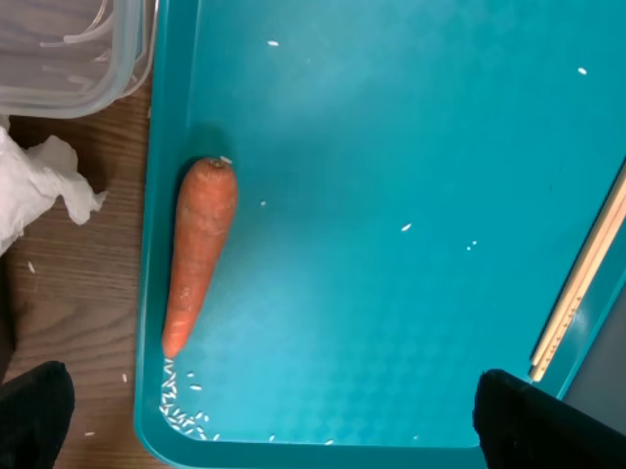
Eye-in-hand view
Q1. How much approach distance remains between the fingertips and the teal tray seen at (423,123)? Reply in plain English.
A1. In the gripper's forward direction, the gap from the tips to the teal tray measures 16.4 cm.

Q2. State the distance between the gripper fingertips and the tapered carrot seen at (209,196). Reply in plain English.
A2. The tapered carrot sits 12.7 cm from the gripper's fingertips.

Q3. To aim at the teal tray, where should the TCP go, across and up or down? Reply in plain English.
A3. Centering the claw on the teal tray means moving it 8.1 cm right and 2.6 cm up.

